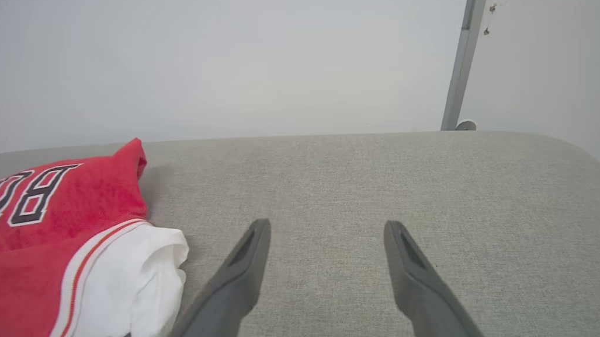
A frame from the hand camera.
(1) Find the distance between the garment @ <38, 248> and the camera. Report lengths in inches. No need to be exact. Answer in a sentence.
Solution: The camera is separated from the garment @ <38, 248> by 9 inches.
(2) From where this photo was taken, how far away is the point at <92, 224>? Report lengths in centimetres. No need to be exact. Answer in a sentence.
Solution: Relative to the camera, the point at <92, 224> sits at a depth of 25 centimetres.
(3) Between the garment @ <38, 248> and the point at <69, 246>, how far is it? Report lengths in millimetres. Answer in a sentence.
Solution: The distance separating the point at <69, 246> and the garment @ <38, 248> is roughly 26 millimetres.
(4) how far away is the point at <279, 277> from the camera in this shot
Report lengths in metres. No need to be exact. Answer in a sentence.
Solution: From the lens, the point at <279, 277> is about 0.23 metres away.
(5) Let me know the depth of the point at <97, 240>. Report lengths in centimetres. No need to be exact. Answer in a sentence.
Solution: The point at <97, 240> lies at roughly 22 centimetres from the camera.
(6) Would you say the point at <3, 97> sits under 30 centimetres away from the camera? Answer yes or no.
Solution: no
